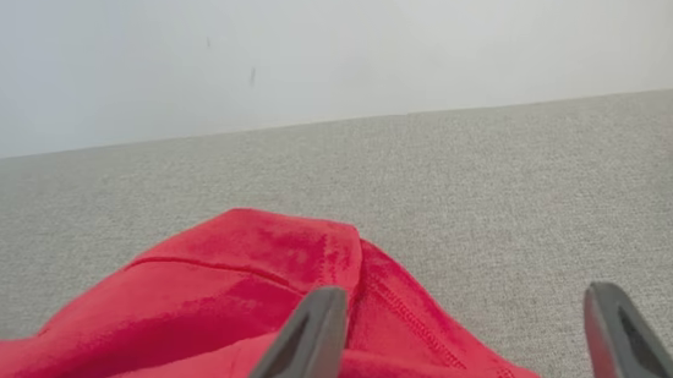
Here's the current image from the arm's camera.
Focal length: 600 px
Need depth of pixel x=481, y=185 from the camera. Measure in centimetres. approx. 33.6 cm
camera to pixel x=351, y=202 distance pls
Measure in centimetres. approx. 34.0 cm
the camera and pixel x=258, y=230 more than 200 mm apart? yep
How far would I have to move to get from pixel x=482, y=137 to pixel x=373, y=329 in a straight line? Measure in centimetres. approx. 22.5 cm
